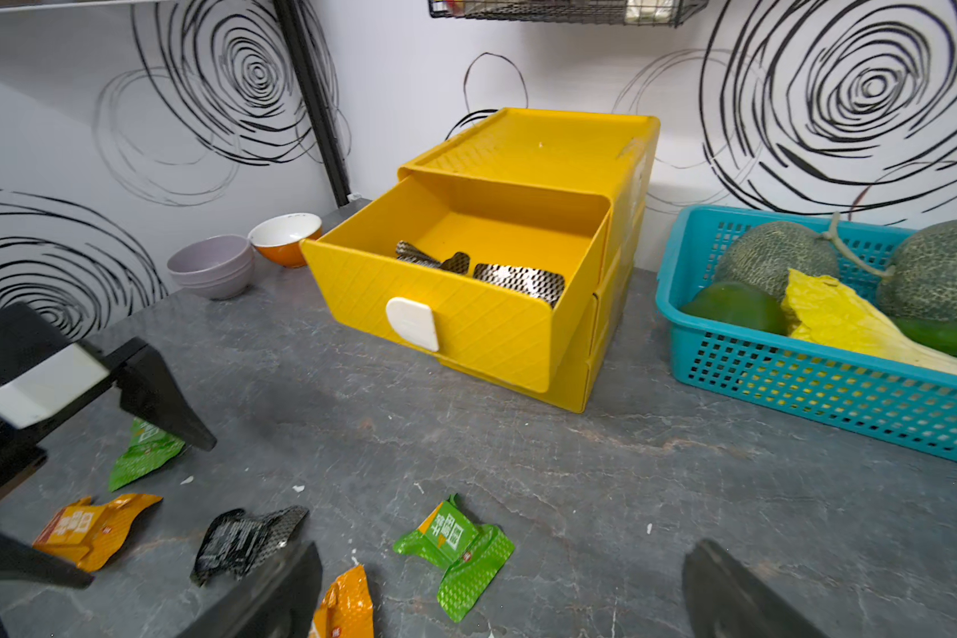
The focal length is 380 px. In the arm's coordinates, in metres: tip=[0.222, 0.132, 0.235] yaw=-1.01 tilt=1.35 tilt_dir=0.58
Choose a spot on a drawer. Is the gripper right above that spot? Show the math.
Drawer: pixel (502, 334)
Going straight down, the gripper lands: below the picture
Error right in the picture: about -0.004 m
Error up in the picture: about 0.134 m
Picture right, in the arm's axes = (cos(yaw), sin(yaw)) = (cos(-1.01), sin(-1.01)) = (0.532, -0.847)
Picture up, in the arm's axes = (-sin(yaw), cos(yaw)) = (0.847, 0.532)
Move = error right * picture right + error up * picture up = -0.004 * (0.532, -0.847) + 0.134 * (0.847, 0.532) = (0.111, 0.075) m
Goal = tip + move = (0.222, 0.132) + (0.111, 0.075) = (0.333, 0.207) m
Distance to move = sqrt(0.111^2 + 0.075^2) = 0.134 m
Lined up (within 0.02 m)? 0.134 >= 0.02, so no
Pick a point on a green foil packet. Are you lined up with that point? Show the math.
Green foil packet: pixel (467, 549)
Going straight down, the gripper lands: below the picture
Error right in the picture: about -0.044 m
Error up in the picture: about 0.096 m
Picture right, in the arm's axes = (cos(yaw), sin(yaw)) = (cos(-1.01), sin(-1.01)) = (0.532, -0.847)
Picture up, in the arm's axes = (-sin(yaw), cos(yaw)) = (0.847, 0.532)
Move = error right * picture right + error up * picture up = -0.044 * (0.532, -0.847) + 0.096 * (0.847, 0.532) = (0.058, 0.088) m
Goal = tip + move = (0.222, 0.132) + (0.058, 0.088) = (0.280, 0.220) m
Distance to move = sqrt(0.058^2 + 0.088^2) = 0.105 m
Lined up (within 0.02 m)? 0.105 >= 0.02, so no
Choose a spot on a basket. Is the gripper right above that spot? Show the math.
Basket: pixel (788, 373)
Going straight down, the gripper lands: below the picture
Error right in the picture: about 0.252 m
Error up in the picture: about 0.219 m
Picture right, in the arm's axes = (cos(yaw), sin(yaw)) = (cos(-1.01), sin(-1.01)) = (0.532, -0.847)
Picture up, in the arm's axes = (-sin(yaw), cos(yaw)) = (0.847, 0.532)
Move = error right * picture right + error up * picture up = 0.252 * (0.532, -0.847) + 0.219 * (0.847, 0.532) = (0.320, -0.097) m
Goal = tip + move = (0.222, 0.132) + (0.320, -0.097) = (0.542, 0.035) m
Distance to move = sqrt(0.320^2 + (-0.097)^2) = 0.334 m
Lined up (within 0.02 m)? 0.334 >= 0.02, so no
